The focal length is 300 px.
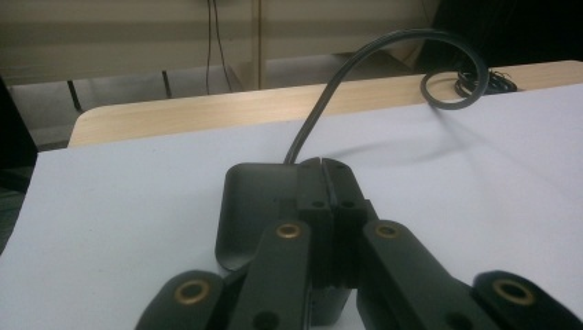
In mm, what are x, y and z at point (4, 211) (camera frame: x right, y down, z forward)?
(-969, 155, 1002)

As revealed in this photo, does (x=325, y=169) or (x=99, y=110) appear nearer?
(x=325, y=169)

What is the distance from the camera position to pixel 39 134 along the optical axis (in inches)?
48.33

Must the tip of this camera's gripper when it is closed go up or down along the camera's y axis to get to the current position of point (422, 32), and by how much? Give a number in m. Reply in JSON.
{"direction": "up", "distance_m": 0.098}

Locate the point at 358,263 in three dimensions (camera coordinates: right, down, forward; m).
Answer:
(0.019, 0.027, 0.083)

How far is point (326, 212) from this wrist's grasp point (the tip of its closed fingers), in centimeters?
3.2

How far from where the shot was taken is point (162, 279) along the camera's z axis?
16.3 cm

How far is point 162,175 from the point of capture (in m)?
0.220

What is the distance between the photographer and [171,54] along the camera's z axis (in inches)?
47.62

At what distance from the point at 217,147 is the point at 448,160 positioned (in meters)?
0.198

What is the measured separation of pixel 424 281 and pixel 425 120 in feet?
0.916

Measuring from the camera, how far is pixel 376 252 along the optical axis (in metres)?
0.067

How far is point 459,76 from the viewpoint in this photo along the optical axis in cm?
40.2

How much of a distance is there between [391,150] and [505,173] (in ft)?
0.315

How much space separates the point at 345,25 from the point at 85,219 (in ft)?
4.894

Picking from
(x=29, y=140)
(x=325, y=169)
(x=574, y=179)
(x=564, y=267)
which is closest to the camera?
(x=325, y=169)

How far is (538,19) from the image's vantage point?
109.8 centimetres

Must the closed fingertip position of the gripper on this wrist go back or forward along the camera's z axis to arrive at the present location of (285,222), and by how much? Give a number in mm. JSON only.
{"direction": "back", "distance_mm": 34}

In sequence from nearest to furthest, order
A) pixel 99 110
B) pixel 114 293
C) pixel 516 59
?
pixel 114 293
pixel 99 110
pixel 516 59

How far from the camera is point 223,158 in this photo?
0.238 metres

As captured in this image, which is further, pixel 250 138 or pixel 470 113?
pixel 470 113

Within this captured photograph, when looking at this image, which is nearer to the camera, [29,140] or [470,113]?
[470,113]

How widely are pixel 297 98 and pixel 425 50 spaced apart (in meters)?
1.402

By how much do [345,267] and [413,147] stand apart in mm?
209

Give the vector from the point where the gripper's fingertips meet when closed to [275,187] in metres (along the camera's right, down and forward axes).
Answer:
(-0.017, 0.003, 0.023)

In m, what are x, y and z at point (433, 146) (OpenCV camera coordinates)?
(0.130, -0.017, 0.272)

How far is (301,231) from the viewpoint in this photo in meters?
0.075
